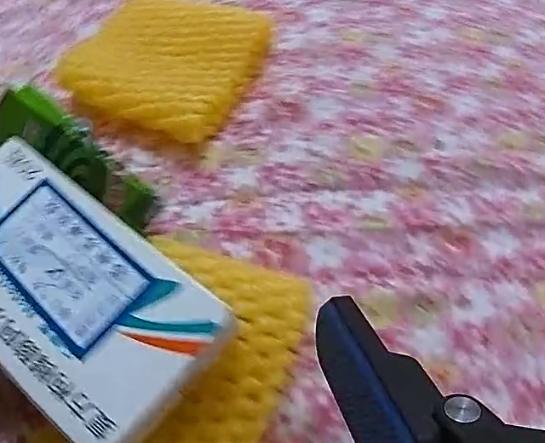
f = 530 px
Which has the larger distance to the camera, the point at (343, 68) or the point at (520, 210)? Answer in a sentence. Of the point at (343, 68) and the point at (520, 210), the one farther from the camera is the point at (343, 68).
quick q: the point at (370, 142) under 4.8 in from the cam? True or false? False
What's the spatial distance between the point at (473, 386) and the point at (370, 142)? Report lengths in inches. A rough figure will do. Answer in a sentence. The real-world distance between the point at (473, 386) and the point at (370, 142) is approximately 4 in.
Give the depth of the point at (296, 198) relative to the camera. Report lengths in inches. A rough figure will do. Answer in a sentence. The distance between the lens and the point at (296, 198) is 7 in.
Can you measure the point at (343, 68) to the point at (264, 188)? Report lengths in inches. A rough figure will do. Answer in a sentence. The straight-line distance between the point at (343, 68) and the point at (264, 188) is 3 in.
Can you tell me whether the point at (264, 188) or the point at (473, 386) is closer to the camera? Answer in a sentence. In the comparison between the point at (264, 188) and the point at (473, 386), the closer to the camera is the point at (473, 386).
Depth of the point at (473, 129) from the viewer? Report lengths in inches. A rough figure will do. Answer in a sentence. The point at (473, 129) is at a depth of 8 in.
